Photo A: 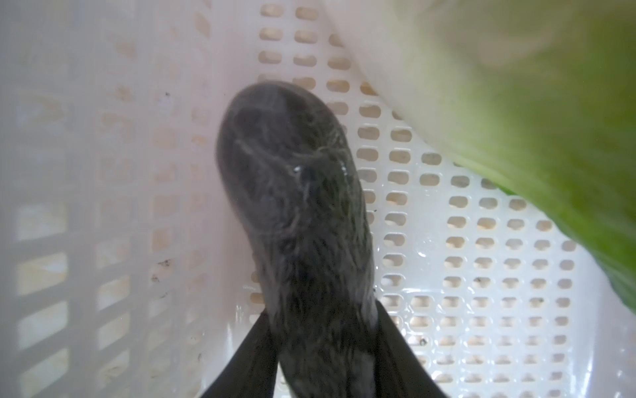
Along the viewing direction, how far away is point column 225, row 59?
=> 9.3 cm
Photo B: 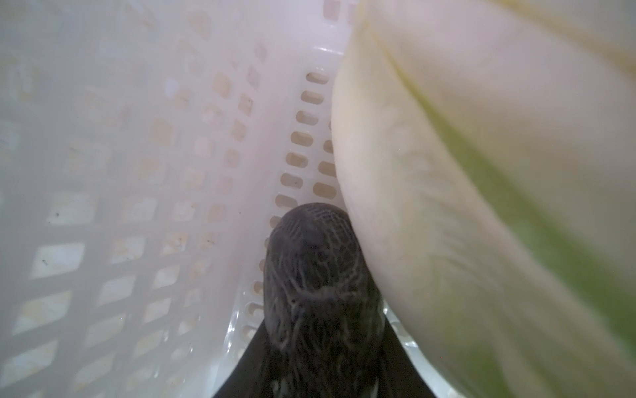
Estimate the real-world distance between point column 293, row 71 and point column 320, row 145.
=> 3.1 cm
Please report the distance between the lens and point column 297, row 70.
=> 9.5 cm
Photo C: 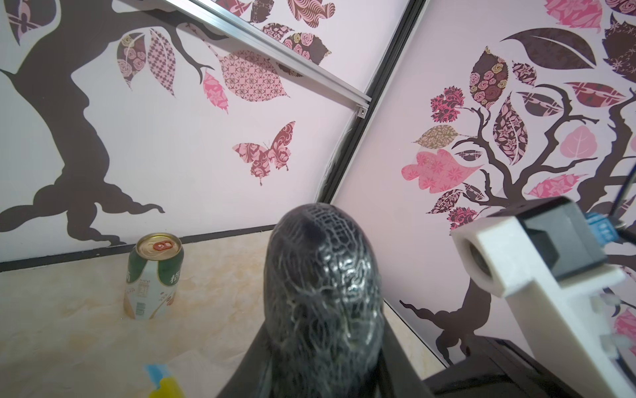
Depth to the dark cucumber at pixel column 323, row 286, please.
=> 6.1 cm
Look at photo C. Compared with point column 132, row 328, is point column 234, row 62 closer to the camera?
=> No
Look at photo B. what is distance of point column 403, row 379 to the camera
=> 5.8 cm
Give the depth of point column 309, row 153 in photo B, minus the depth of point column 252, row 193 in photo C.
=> -51.6 cm
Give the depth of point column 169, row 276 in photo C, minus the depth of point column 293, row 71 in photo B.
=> 22.4 cm
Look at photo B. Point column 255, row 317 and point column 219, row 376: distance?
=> 2.8 cm
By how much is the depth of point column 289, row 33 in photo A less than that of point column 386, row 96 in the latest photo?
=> 58.6 cm
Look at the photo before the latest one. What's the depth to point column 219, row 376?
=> 9.8 cm
